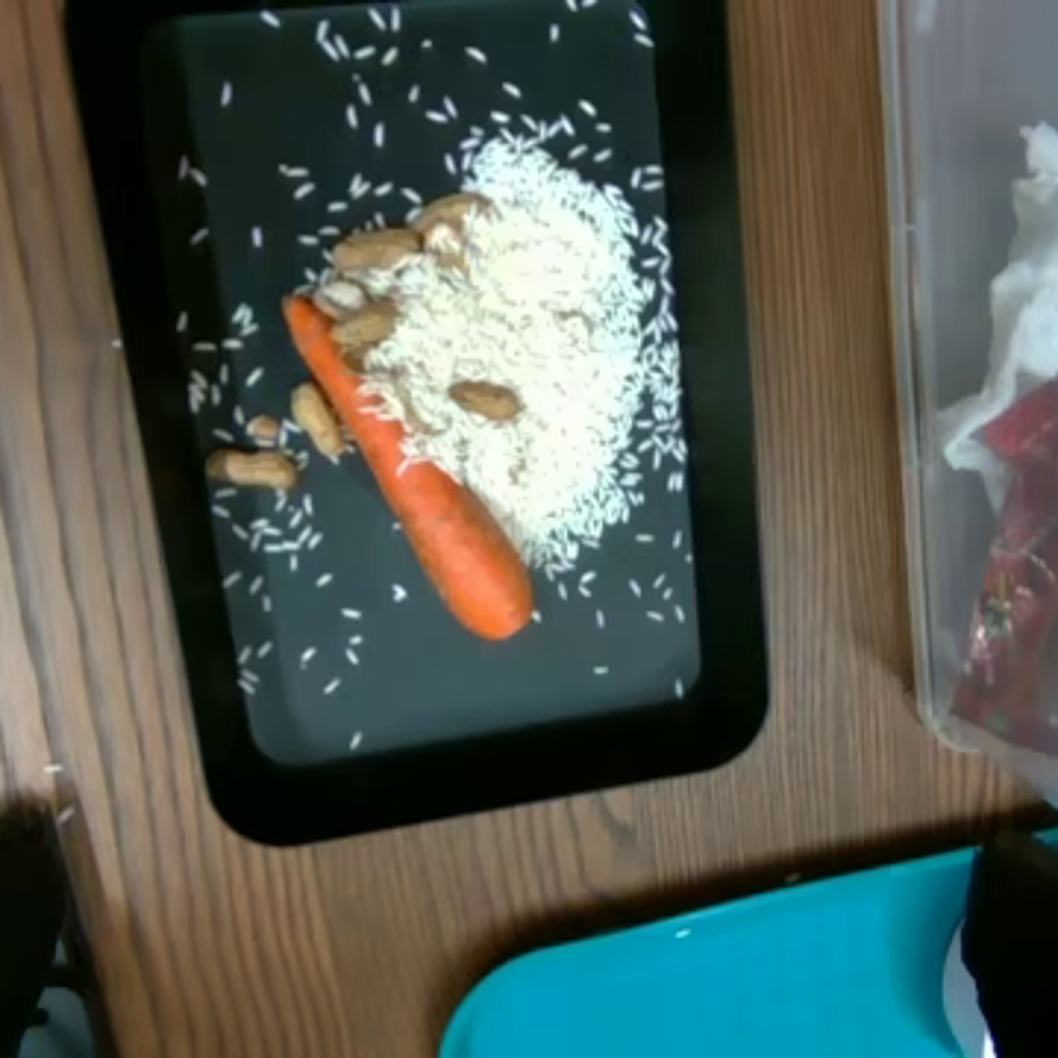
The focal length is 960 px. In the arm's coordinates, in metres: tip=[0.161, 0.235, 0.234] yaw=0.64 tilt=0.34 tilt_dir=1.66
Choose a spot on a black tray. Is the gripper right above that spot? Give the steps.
Black tray: pixel (465, 724)
Where the gripper would land: (389, 517)
Error right in the picture: about 0.027 m
Error up in the picture: about -0.076 m
Picture right, in the arm's axes = (cos(yaw), sin(yaw)) = (cos(0.64), sin(0.64)) = (0.802, 0.597)
Picture up, in the arm's axes = (-sin(yaw), cos(yaw)) = (-0.597, 0.802)
Move = error right * picture right + error up * picture up = 0.027 * (0.802, 0.597) + (-0.076) * (-0.597, 0.802) = (0.067, -0.045) m
Target = tip + move = (0.161, 0.235) + (0.067, -0.045) = (0.228, 0.190) m
Length of the move = sqrt(0.067^2 + (-0.045)^2) = 0.081 m
Lined up (within 0.02 m)? 0.081 >= 0.02, so no
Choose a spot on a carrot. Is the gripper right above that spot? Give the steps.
Carrot: pixel (459, 542)
Where the gripper would land: (389, 517)
Error right in the picture: about 0.022 m
Error up in the picture: about -0.005 m
Picture right, in the arm's axes = (cos(yaw), sin(yaw)) = (cos(0.64), sin(0.64)) = (0.802, 0.597)
Picture up, in the arm's axes = (-sin(yaw), cos(yaw)) = (-0.597, 0.802)
Move = error right * picture right + error up * picture up = 0.022 * (0.802, 0.597) + (-0.005) * (-0.597, 0.802) = (0.021, 0.009) m
Target = tip + move = (0.161, 0.235) + (0.021, 0.009) = (0.182, 0.244) m
Length of the move = sqrt(0.021^2 + 0.009^2) = 0.023 m
Lined up (within 0.02 m)? 0.023 >= 0.02, so no
